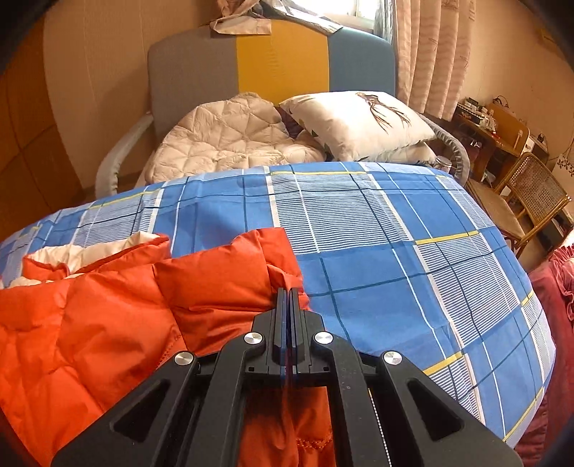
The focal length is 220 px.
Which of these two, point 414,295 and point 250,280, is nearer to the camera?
point 250,280

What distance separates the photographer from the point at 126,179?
1163 mm

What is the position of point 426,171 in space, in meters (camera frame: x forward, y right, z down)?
(0.393, 0.300, -0.146)

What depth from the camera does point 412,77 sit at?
2.609 ft

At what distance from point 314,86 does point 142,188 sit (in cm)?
78.2

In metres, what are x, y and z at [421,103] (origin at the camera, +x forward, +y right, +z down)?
(0.929, 0.779, -0.788)

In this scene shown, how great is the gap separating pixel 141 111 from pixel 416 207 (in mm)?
1344

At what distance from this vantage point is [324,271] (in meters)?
0.231

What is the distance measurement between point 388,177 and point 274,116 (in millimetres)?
514

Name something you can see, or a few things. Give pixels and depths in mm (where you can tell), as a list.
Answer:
- bed (394, 259): 244 mm
- wicker chair (530, 194)
- cream quilted cushion (229, 143): 649 mm
- white pillow (358, 121): 547 mm
- jacket (118, 305)
- armchair (272, 60): 658 mm

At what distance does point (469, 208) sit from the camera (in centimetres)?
32.4

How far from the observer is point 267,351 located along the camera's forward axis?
2.85 inches

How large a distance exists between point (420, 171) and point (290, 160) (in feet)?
1.007

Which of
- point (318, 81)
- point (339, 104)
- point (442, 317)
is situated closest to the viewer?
point (442, 317)

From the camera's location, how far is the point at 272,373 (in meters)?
0.063

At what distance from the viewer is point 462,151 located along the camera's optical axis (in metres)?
0.596

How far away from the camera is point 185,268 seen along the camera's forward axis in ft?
0.416

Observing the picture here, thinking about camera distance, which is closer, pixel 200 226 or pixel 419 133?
pixel 200 226
